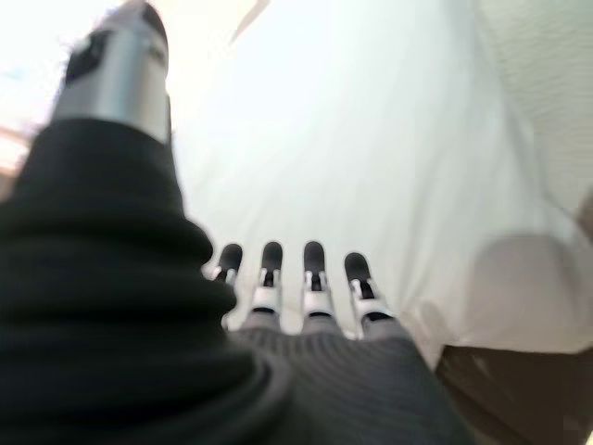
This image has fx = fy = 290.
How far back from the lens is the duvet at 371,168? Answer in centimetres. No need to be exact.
About 38 centimetres.

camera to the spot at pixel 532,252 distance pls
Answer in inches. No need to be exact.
About 11 inches.

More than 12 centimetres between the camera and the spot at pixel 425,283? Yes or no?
Yes.

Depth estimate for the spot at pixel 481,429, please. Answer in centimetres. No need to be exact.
About 38 centimetres.

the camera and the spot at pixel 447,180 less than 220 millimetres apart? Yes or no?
No.

